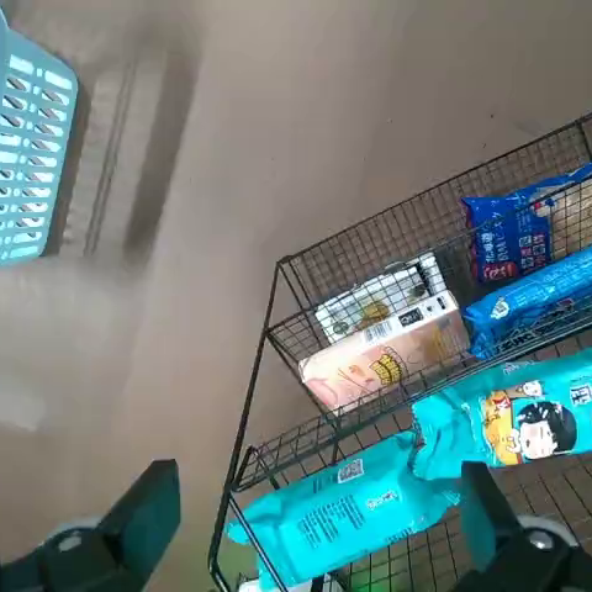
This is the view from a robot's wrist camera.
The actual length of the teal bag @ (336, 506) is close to 0.094 meters.
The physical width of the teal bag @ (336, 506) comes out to 0.049 meters.
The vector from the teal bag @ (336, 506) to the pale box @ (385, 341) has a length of 0.188 meters.
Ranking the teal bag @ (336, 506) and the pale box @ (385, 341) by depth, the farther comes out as the pale box.
